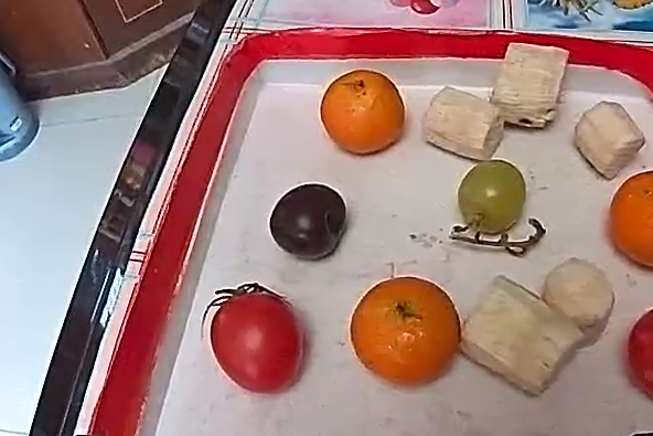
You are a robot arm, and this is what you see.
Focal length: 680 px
Query: If the red tray at <169, 238> were slid sideways to the farther side edge of the photo, which edge would it reach, left or right? Format: JSON
Result: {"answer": "right"}
Query: Should a rope on the green grape at <491, 194> be pulled rightwards to centre it in the frame? Format: JSON
Result: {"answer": "no"}
Query: If the green grape at <491, 194> and the dark plum were swept rightward together in the camera's view, which of the green grape at <491, 194> or the dark plum would be at the back, liable to be bumped from behind? Format: JSON
Result: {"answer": "the dark plum"}
